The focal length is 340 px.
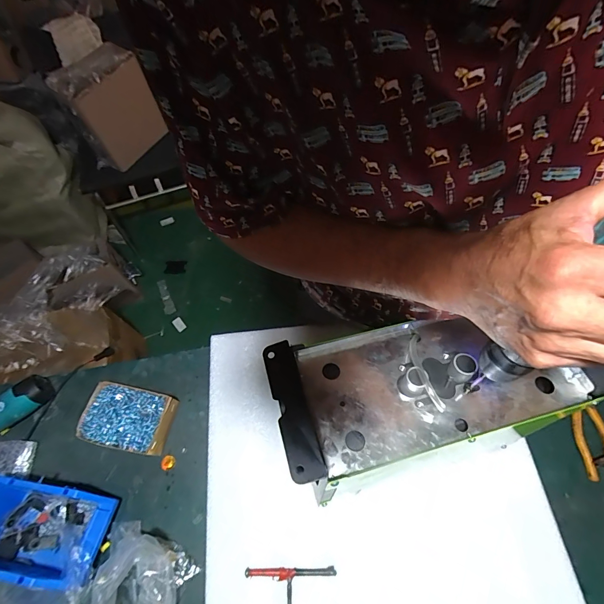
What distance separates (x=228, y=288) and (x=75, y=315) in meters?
0.597

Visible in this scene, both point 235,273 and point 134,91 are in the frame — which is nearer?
point 134,91

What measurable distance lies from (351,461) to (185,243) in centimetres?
158.0

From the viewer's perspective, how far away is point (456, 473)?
1.801ft

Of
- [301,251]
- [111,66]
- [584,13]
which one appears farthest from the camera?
[111,66]

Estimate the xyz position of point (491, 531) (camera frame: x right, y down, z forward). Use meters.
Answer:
(0.283, 0.343, 0.514)

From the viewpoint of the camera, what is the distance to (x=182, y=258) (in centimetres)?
162.9

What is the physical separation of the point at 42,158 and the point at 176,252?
63.7 cm

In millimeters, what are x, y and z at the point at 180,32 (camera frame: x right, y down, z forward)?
(-66, -147, 187)

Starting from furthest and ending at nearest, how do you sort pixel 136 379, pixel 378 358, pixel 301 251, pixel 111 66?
pixel 111 66 → pixel 136 379 → pixel 378 358 → pixel 301 251

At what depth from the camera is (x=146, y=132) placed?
1.269 m

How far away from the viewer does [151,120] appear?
127.6cm

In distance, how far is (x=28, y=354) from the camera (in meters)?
1.126

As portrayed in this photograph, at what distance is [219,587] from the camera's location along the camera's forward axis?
499mm

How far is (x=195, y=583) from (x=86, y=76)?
4.421ft

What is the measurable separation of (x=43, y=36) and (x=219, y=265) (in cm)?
121.9

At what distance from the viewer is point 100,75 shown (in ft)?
3.506

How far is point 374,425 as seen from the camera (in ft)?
1.154

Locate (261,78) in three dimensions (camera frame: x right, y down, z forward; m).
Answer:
(-0.025, -0.135, 0.208)

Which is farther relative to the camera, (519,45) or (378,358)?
(378,358)

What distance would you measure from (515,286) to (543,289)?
0.019 meters

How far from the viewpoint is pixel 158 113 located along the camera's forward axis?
51.29 inches

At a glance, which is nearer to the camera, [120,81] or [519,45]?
[519,45]
